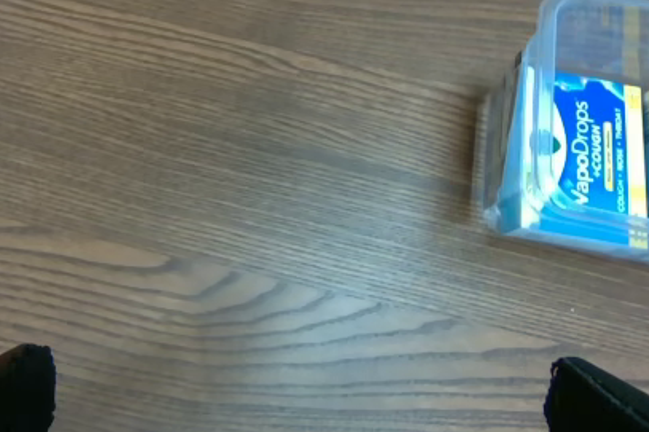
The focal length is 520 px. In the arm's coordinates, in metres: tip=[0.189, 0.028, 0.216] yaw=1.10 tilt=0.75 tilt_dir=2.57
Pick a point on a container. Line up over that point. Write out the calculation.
Container: at (621, 45)
Going straight down, the gripper lands at: (261, 354)
Offset right in the picture ≈ 0.215 m
Offset up in the picture ≈ 0.184 m
Picture right, in the arm's axes = (cos(yaw), sin(yaw)) = (cos(1.10), sin(1.10)) = (0.454, 0.891)
Picture up, in the arm's axes = (-sin(yaw), cos(yaw)) = (-0.891, 0.454)
Move = offset right × picture right + offset up × picture up = 0.215 × (0.454, 0.891) + 0.184 × (-0.891, 0.454) = (-0.066, 0.275) m
New position = tip + move = (0.189, 0.028) + (-0.066, 0.275) = (0.123, 0.303) m
Distance to move = √((-0.066)² + 0.275²) = 0.283 m
Lined up before moving (within 0.02 m)? 0.283 ≥ 0.02, so no
